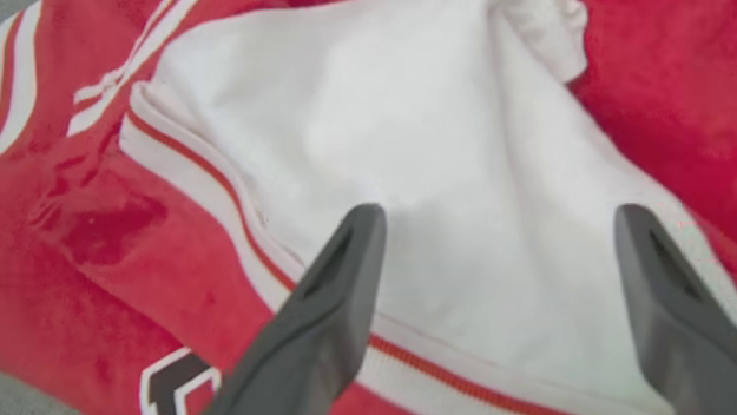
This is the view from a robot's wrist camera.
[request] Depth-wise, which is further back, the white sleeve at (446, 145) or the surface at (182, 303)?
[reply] surface at (182, 303)
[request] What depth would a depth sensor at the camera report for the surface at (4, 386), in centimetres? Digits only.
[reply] 20.3
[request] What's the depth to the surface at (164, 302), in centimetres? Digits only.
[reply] 14.3
